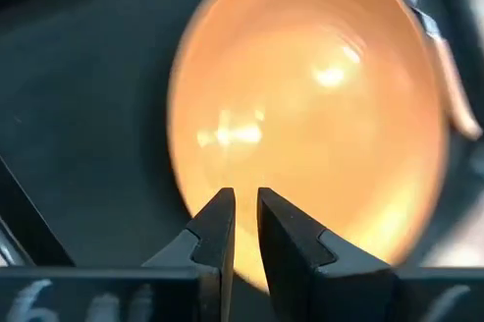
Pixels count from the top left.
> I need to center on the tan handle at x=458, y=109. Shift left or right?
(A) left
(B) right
B
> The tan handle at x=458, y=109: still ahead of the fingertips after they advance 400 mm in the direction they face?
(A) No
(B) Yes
A
